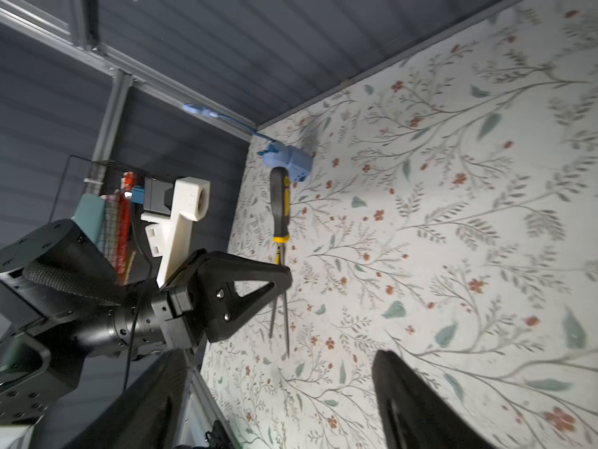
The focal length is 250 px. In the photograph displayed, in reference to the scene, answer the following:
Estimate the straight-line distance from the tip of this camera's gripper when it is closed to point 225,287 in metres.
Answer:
0.155

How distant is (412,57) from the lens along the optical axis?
400mm

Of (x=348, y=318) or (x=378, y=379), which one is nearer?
(x=378, y=379)

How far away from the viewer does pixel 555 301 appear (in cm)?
23.5

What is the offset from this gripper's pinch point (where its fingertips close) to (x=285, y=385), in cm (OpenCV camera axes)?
(-2.0, 22.3, 36.4)

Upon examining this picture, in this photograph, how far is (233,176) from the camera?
2.589ft

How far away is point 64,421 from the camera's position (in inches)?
22.68

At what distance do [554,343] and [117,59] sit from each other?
878 mm

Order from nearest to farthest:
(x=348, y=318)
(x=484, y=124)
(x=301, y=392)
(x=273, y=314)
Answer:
1. (x=484, y=124)
2. (x=348, y=318)
3. (x=301, y=392)
4. (x=273, y=314)

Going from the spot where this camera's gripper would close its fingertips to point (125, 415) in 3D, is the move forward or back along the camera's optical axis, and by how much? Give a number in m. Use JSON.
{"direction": "back", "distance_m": 0.035}

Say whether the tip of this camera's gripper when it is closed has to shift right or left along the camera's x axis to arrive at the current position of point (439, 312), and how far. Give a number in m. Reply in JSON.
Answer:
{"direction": "right", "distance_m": 0.165}

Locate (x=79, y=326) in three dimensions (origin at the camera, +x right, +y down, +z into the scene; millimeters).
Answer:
(-198, 86, 214)

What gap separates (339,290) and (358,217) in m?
0.114

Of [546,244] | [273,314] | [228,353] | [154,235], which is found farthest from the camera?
[228,353]

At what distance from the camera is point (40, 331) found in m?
0.199

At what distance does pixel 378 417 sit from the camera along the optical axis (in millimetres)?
326

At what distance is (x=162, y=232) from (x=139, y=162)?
536mm

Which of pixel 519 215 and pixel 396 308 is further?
pixel 396 308

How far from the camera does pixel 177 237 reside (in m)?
0.213

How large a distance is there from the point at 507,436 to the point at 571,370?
0.076 metres

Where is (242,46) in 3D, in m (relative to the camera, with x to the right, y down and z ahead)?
(-0.121, -0.345, 0.510)

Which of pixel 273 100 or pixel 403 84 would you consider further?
pixel 273 100

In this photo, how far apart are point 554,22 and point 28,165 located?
0.879m

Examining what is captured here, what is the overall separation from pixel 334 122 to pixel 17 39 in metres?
0.685

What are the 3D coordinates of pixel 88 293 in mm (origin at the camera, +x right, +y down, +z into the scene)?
(-174, 53, 196)

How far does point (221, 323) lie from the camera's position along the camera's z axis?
0.739ft

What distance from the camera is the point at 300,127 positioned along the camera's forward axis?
1.986 ft
